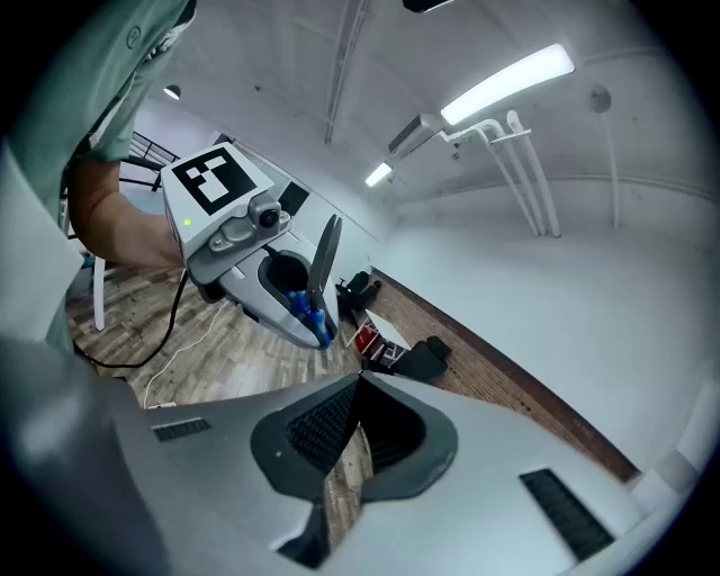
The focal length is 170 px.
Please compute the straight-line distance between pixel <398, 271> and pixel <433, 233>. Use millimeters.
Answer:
991 mm
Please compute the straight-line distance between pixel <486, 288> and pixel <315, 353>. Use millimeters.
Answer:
2181 mm
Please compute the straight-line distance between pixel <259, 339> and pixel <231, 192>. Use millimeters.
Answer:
1938 mm
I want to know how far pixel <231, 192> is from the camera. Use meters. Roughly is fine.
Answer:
0.11 m
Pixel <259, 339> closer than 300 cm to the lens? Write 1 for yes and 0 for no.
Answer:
1
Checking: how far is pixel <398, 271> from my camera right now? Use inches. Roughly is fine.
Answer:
130 in
